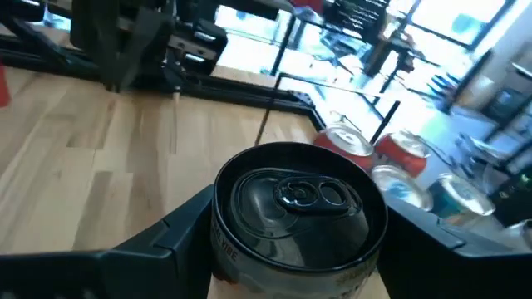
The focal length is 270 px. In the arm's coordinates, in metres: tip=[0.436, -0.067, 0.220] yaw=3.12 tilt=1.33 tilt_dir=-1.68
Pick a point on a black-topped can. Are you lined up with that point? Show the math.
Black-topped can: at (300, 216)
Going straight down, the gripper lands at: (298, 197)
Error right in the picture ≈ -0.008 m
Error up in the picture ≈ -0.025 m
Picture right, in the arm's axes = (cos(yaw), sin(yaw)) = (cos(3.12), sin(3.12)) = (-1.000, 0.022)
Picture up, in the arm's axes = (-sin(yaw), cos(yaw)) = (-0.022, -1.000)
Move = error right × picture right + error up × picture up = -0.008 × (-1.000, 0.022) + (-0.025) × (-0.022, -1.000) = (0.009, 0.025) m
Target = tip + move = (0.436, -0.067) + (0.009, 0.025) = (0.445, -0.042) m
Length of the move = √(0.009² + 0.025²) = 0.027 m
Lined up (within 0.02 m)? 0.027 ≥ 0.02, so no
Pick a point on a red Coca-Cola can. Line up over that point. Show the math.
Red Coca-Cola can: at (401, 150)
Going straight down, the gripper lands at: (298, 197)
Error right in the picture ≈ 0.168 m
Error up in the picture ≈ 0.183 m
Picture right, in the arm's axes = (cos(yaw), sin(yaw)) = (cos(3.12), sin(3.12)) = (-1.000, 0.022)
Picture up, in the arm's axes = (-sin(yaw), cos(yaw)) = (-0.022, -1.000)
Move = error right × picture right + error up × picture up = 0.168 × (-1.000, 0.022) + 0.183 × (-0.022, -1.000) = (-0.172, -0.179) m
Target = tip + move = (0.436, -0.067) + (-0.172, -0.179) = (0.264, -0.246) m
Length of the move = √((-0.172)² + (-0.179)²) = 0.248 m
Lined up already (within 0.02 m)? 0.248 ≥ 0.02, so no
